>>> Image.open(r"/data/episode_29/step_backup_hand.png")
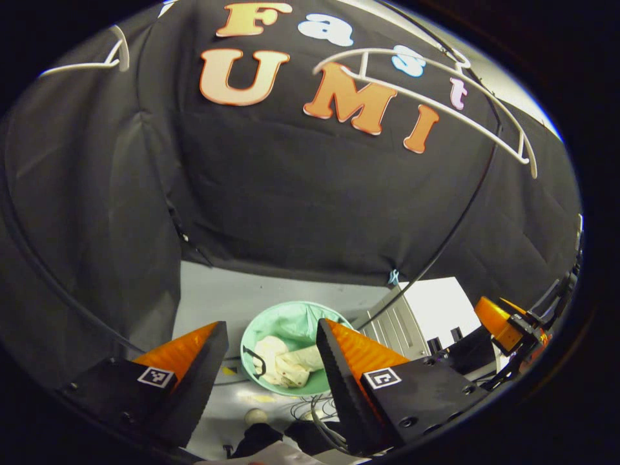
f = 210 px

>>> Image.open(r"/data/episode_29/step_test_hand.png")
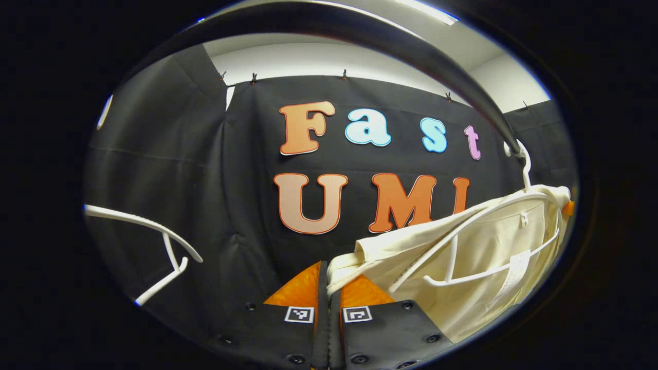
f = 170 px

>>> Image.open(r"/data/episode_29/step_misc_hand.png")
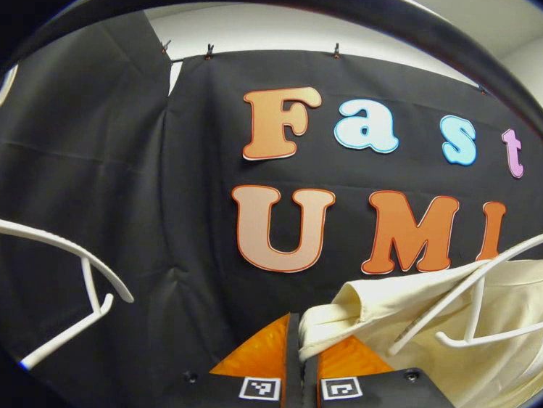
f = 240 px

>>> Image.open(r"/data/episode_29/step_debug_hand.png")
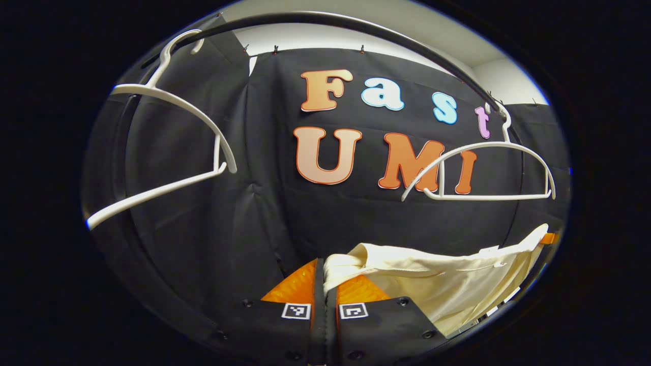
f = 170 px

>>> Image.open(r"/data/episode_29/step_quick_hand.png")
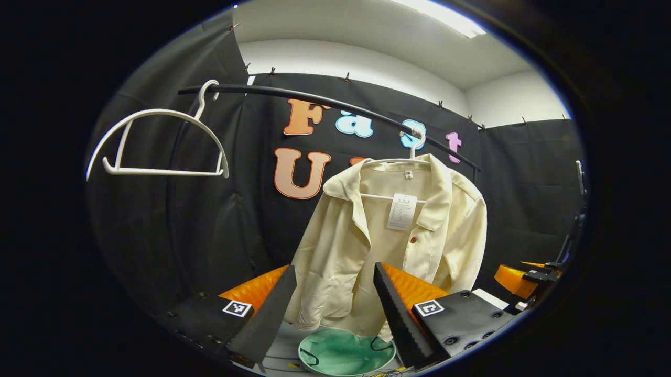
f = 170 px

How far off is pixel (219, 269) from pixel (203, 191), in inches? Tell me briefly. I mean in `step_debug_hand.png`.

Just about 16.4 inches.

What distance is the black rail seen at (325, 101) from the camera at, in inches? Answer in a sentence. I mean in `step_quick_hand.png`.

The camera is 10.3 inches from the black rail seen at (325, 101).

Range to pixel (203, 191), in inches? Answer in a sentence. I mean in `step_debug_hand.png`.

It's about 20.6 inches away.

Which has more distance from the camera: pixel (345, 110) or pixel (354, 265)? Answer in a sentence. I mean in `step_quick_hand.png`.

Pixel (354, 265) is the more distant one.

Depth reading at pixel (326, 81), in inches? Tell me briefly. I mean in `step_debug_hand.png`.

Close to 27.7 inches.

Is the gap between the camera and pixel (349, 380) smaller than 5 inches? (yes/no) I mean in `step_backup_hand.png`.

Yes

